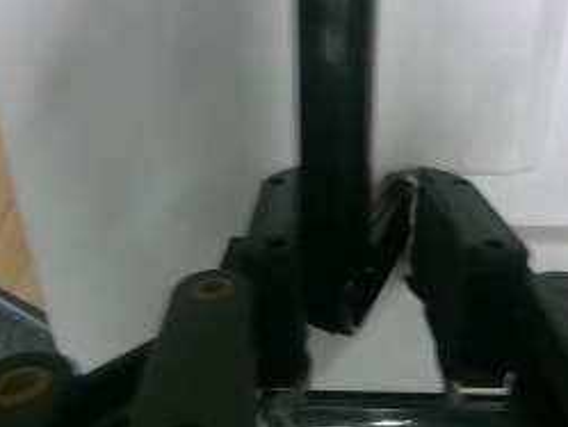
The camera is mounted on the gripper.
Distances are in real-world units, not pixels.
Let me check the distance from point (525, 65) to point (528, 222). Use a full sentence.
Point (525, 65) and point (528, 222) are 0.036 m apart.
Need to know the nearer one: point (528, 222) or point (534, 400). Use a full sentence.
The nearer to the camera, of point (528, 222) and point (534, 400), is point (534, 400).
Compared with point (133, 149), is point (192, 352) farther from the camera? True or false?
False
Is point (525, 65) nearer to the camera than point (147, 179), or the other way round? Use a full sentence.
Of point (147, 179) and point (525, 65), the shallower in depth is point (525, 65).
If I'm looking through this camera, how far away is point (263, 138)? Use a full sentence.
Relative to the camera, point (263, 138) sits at a depth of 0.113 m.
